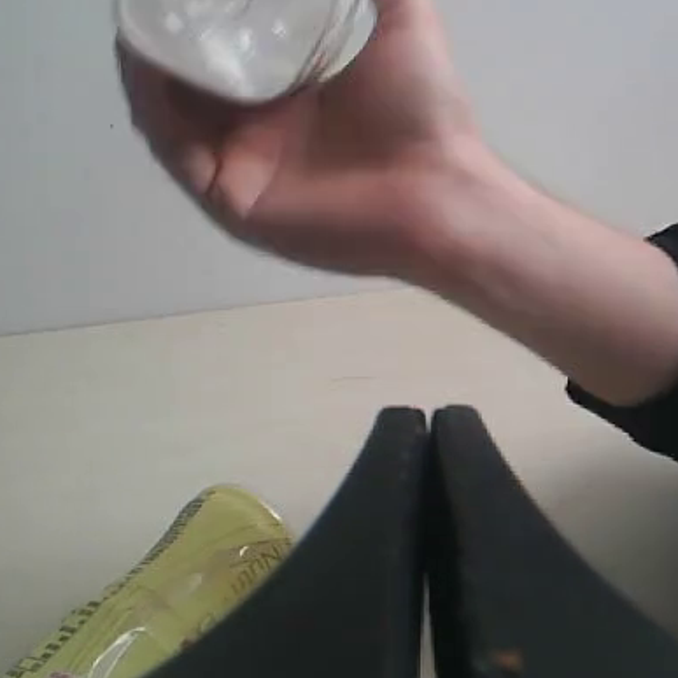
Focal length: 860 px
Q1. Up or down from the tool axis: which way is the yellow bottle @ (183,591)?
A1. To aim directly at the yellow bottle @ (183,591), the end effector must shift, in its own frame, down.

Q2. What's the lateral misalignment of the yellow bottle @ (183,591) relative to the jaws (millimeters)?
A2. Seen from the wrist camera, the yellow bottle @ (183,591) is offset from the fingertips by 95 millimeters left.

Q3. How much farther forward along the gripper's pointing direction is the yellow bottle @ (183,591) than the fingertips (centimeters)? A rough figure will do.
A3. The approach-axis offset between the TCP and the yellow bottle @ (183,591) is 17 centimeters.

